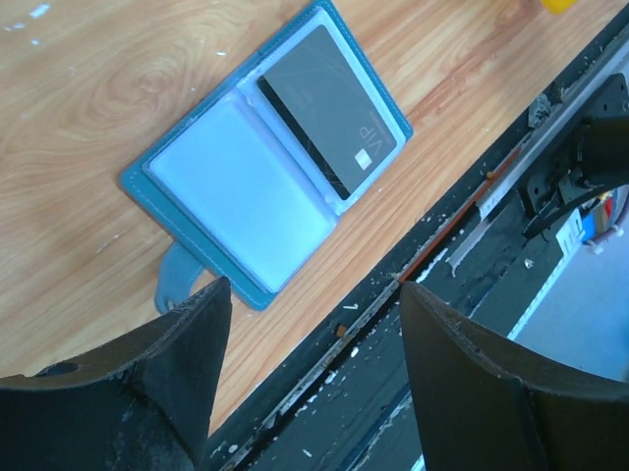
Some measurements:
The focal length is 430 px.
how much do we shift the wrist sideways to center the fingers on the smooth grey credit card at (310, 85)
Use millimeters. No need to be exact. Answer in JSON. Positive means right.
=> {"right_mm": -4}
Is the card holder at (257, 171) left or right of the robot hand? Answer in JSON.
=> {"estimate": "left"}
Distance from the jaw tips to the card holder at (257, 171) along the approach axis, in millimeters? No need to be exact. Answer in JSON.
=> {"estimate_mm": 89}
Along the direction of approach, how far does the smooth grey credit card at (310, 85) lie ahead of the tips, in millimeters? No need to be exact. Answer in JSON.
=> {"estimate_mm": 132}
